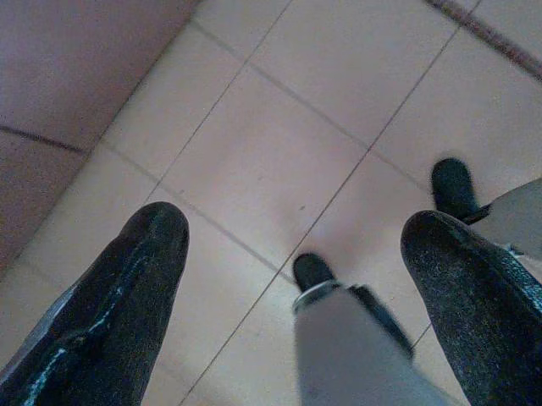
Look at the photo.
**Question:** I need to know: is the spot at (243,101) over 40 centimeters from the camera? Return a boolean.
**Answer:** true

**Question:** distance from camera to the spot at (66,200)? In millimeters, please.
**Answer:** 691 millimeters

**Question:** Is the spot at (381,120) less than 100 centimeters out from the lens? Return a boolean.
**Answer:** true

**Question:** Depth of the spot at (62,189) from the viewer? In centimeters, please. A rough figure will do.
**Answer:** 63 centimeters

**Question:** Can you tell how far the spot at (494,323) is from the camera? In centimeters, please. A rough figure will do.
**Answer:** 7 centimeters

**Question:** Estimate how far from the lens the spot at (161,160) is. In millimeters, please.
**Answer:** 682 millimeters

